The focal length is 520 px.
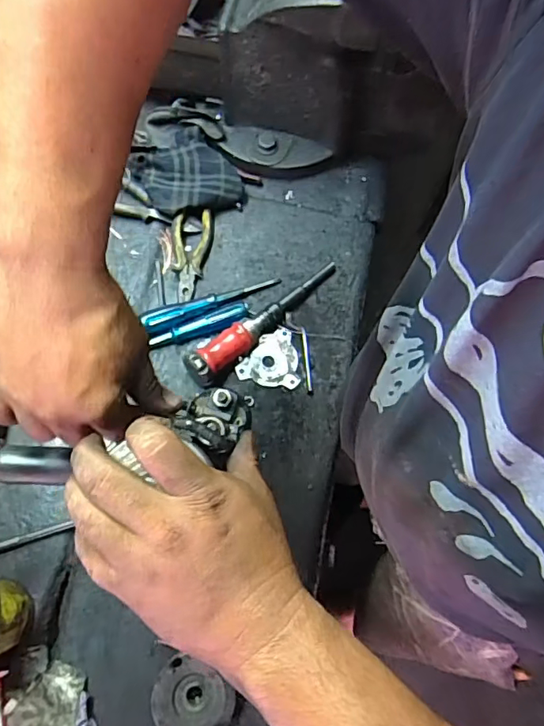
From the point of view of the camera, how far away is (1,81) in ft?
0.84

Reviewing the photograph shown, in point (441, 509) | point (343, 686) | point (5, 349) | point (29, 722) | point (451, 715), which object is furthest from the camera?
point (451, 715)

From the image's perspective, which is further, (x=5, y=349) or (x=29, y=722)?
(x=29, y=722)

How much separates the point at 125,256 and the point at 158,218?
0.236ft

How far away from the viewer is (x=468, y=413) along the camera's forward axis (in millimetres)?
310

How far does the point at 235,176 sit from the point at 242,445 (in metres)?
0.49

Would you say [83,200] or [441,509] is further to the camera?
[441,509]

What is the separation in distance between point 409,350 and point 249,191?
0.51 m

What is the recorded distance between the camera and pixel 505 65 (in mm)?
220

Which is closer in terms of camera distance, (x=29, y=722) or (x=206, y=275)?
(x=29, y=722)

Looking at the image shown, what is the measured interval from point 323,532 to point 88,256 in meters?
0.49

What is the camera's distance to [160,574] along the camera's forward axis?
0.28 metres

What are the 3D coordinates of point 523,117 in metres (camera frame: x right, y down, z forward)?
(0.106, -0.104, 0.221)

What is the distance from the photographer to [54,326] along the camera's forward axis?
0.30 m

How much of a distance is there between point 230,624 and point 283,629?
0.03 meters

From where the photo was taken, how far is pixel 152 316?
676 mm

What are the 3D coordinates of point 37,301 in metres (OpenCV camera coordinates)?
(-0.131, -0.034, 0.293)

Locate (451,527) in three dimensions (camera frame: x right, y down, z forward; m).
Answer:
(0.121, 0.111, 0.353)

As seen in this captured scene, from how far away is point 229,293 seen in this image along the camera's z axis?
71.1 cm

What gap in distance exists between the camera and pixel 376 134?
2.459 feet

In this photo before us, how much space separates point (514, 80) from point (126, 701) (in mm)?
661

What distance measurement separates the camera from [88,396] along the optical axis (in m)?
0.32

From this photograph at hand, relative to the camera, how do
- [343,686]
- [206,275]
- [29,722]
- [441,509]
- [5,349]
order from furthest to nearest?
[206,275] → [29,722] → [441,509] → [5,349] → [343,686]
